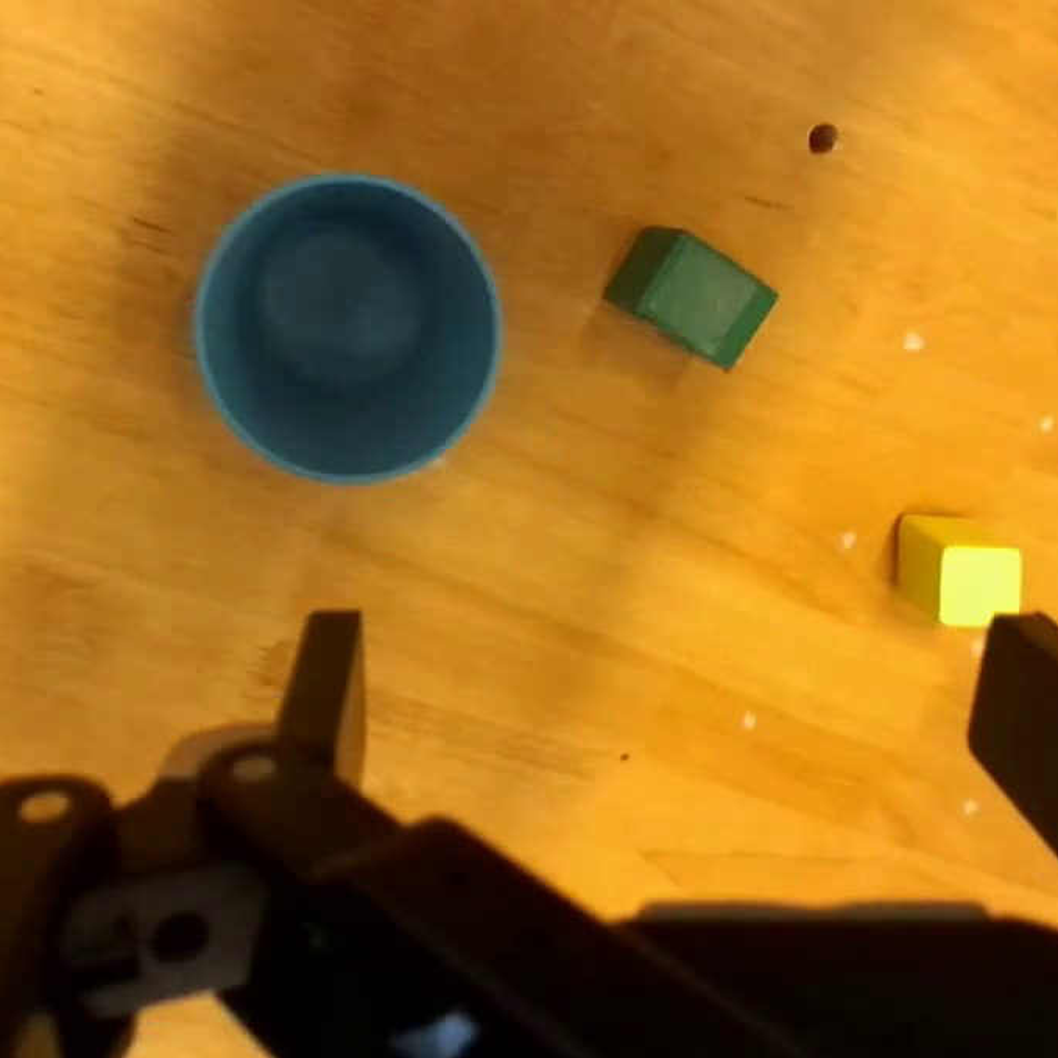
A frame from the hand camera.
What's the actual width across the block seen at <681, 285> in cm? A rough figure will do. About 3 centimeters.
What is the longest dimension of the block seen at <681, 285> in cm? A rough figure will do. About 5 centimeters.
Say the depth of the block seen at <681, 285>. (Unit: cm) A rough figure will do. About 36 centimeters.
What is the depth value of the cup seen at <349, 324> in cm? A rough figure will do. About 39 centimeters.
